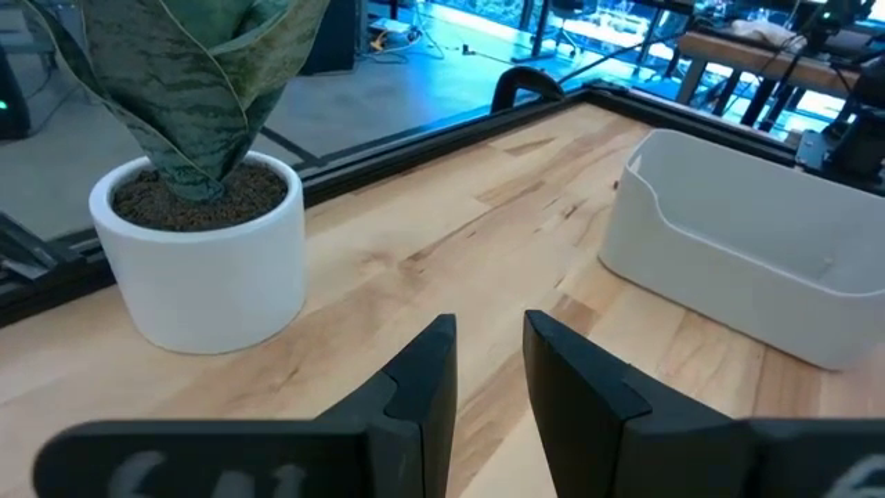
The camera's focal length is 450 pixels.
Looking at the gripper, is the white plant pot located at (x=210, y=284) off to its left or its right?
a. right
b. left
b
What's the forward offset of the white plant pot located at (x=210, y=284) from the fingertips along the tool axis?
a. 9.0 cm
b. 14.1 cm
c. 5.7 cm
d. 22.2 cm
a
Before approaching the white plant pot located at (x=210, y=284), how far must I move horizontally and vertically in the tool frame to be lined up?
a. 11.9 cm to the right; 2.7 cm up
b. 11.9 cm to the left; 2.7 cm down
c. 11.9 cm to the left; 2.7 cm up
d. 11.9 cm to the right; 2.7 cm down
b
